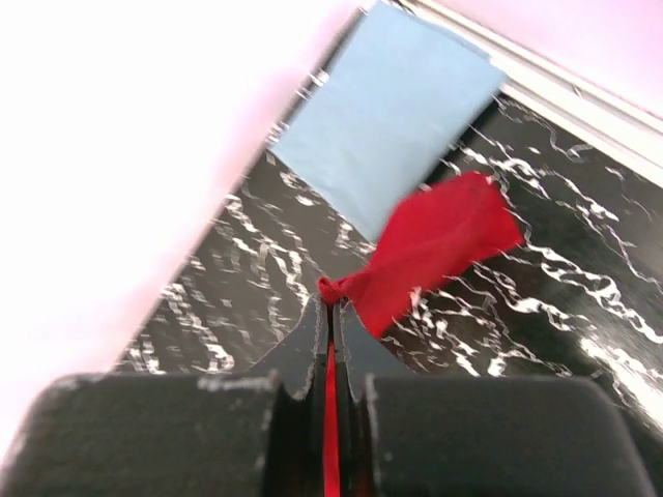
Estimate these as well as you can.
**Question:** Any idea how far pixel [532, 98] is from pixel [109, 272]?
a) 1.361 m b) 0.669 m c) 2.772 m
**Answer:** b

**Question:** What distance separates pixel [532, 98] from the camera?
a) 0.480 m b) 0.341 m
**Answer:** a

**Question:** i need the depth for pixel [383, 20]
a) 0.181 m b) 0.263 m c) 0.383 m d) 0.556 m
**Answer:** d

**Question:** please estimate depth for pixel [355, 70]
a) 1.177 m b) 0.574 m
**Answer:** b

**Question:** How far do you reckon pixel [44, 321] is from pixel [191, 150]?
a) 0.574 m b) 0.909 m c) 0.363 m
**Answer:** c

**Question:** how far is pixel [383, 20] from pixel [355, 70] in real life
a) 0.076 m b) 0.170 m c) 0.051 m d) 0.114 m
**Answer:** a

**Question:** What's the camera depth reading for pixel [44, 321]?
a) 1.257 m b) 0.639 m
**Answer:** b

